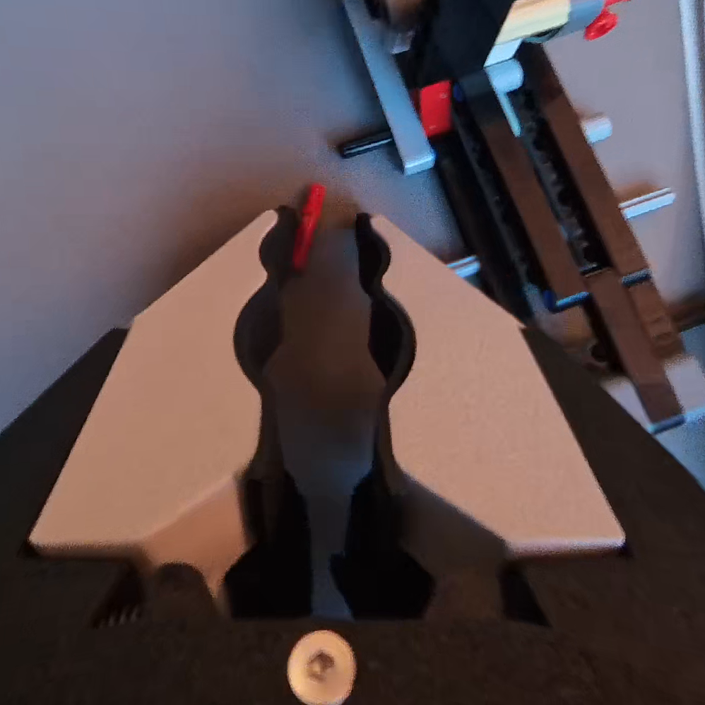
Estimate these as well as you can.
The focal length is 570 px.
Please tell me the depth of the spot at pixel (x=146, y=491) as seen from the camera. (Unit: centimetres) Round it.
7 cm
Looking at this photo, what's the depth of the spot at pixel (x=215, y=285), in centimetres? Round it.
10 cm
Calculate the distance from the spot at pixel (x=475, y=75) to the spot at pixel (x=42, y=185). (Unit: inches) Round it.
5 in
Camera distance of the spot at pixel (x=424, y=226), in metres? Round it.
0.15 m
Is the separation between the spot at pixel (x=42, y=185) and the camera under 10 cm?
nope
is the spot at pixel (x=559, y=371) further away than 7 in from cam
nope
